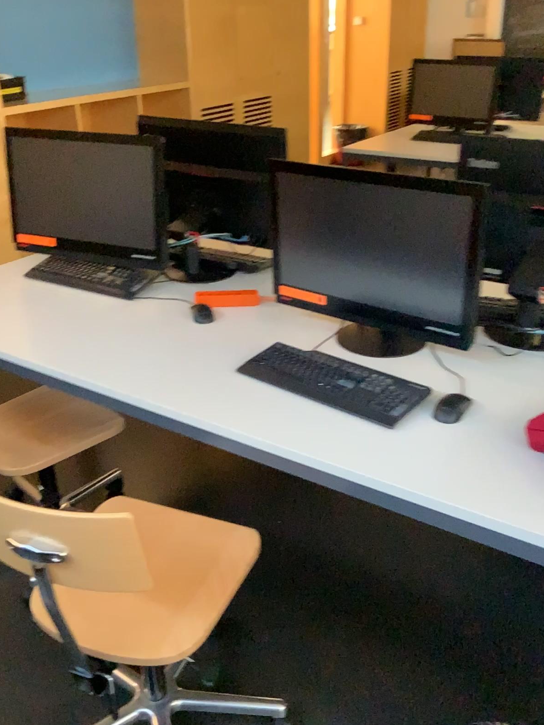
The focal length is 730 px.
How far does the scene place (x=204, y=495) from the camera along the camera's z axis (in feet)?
8.44

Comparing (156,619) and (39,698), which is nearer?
(156,619)

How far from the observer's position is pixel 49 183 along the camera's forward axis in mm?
2339

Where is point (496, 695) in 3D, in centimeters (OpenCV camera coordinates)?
(55, 82, 178)

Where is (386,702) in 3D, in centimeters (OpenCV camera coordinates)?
(28, 83, 177)

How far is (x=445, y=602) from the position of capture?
6.79 feet

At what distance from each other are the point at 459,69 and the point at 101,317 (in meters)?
3.37

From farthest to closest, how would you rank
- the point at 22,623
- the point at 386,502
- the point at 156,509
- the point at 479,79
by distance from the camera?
the point at 479,79 → the point at 22,623 → the point at 156,509 → the point at 386,502

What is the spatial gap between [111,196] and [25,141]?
0.37 m

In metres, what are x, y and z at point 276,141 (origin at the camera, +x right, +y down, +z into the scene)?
(0.02, -0.70, 2.34)

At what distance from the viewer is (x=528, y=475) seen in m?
1.39

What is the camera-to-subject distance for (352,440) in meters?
1.51

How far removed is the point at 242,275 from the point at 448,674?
53.1 inches

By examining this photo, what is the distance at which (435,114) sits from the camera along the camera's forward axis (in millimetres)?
4706

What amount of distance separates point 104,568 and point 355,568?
118 centimetres

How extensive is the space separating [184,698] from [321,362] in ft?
2.78

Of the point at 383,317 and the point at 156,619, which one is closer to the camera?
the point at 156,619

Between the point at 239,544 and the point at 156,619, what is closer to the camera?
the point at 156,619

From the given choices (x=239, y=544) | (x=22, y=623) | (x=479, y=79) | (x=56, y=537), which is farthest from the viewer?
(x=479, y=79)

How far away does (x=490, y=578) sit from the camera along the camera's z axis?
2149mm

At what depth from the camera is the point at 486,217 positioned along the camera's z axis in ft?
6.49

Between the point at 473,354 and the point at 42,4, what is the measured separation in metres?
3.81

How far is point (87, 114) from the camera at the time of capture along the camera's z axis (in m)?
4.21
